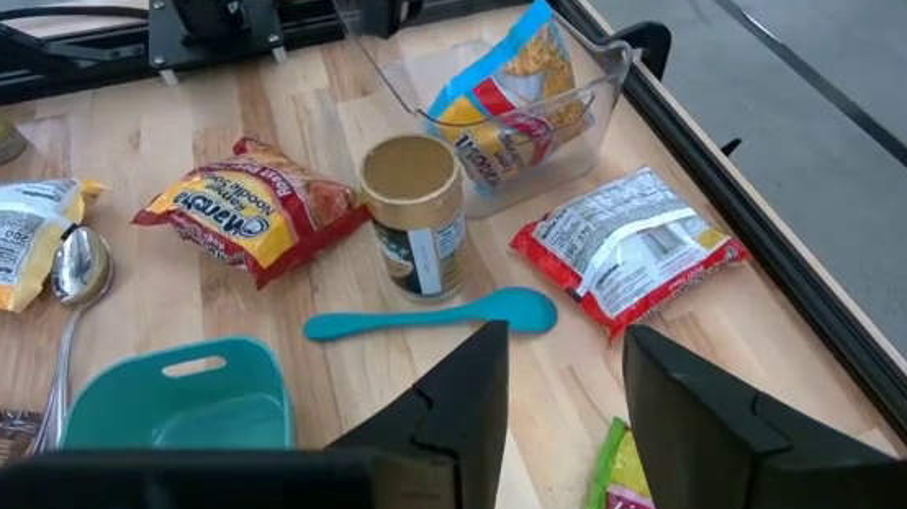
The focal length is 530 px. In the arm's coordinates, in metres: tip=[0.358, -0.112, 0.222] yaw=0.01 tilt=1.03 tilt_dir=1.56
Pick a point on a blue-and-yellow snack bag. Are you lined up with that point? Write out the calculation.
Blue-and-yellow snack bag: at (505, 97)
Where the gripper would land if lowered vertically: below the picture
Error right in the picture: about -0.016 m
Error up in the picture: about 0.252 m
Picture right, in the arm's axes = (cos(yaw), sin(yaw)) = (cos(0.01), sin(0.01)) = (1.000, 0.010)
Picture up, in the arm's axes = (-sin(yaw), cos(yaw)) = (-0.010, 1.000)
Move = error right * picture right + error up * picture up = -0.016 * (1.000, 0.010) + 0.252 * (-0.010, 1.000) = (-0.019, 0.252) m
Goal = tip + move = (0.358, -0.112) + (-0.019, 0.252) = (0.339, 0.140) m
Length of the move = sqrt((-0.019)^2 + 0.252^2) = 0.253 m
Lined up (within 0.02 m)? 0.253 >= 0.02, so no
